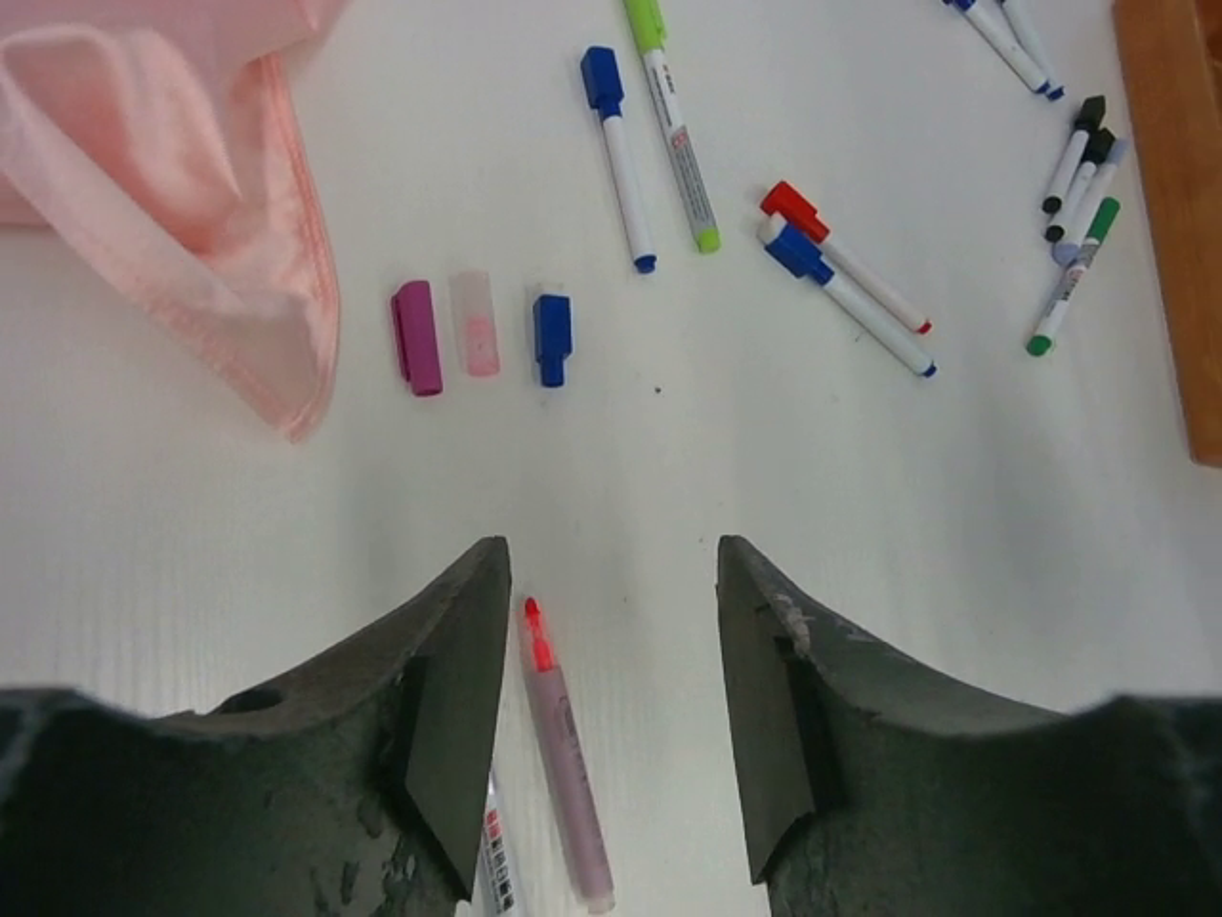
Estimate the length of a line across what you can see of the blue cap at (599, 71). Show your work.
Physical span: about 3.2 cm
Edge pixels: (594, 46), (610, 115)
Span in pixels = sqrt((610 - 594)^2 + (115 - 46)^2) = 71 px
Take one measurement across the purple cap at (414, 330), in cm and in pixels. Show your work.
Physical span: about 4.2 cm
Edge pixels: (408, 284), (424, 395)
Span in pixels = sqrt((424 - 408)^2 + (395 - 284)^2) = 112 px
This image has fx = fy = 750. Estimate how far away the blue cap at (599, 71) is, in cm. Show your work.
Distance = focal length * physical span / span in pixels = 750 * 3.2 / 71 = 33.8 cm
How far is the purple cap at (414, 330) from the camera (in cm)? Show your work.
Distance = focal length * physical span / span in pixels = 750 * 4.2 / 112 = 28.1 cm
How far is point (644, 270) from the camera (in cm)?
31.7
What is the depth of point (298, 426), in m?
0.242
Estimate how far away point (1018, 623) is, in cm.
35.6
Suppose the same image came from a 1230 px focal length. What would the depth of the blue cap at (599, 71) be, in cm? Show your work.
Distance = focal length * physical span / span in pixels = 1230 * 3.2 / 71 = 55.4 cm
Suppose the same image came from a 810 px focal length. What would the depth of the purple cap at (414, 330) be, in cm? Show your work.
Distance = focal length * physical span / span in pixels = 810 * 4.2 / 112 = 30.4 cm
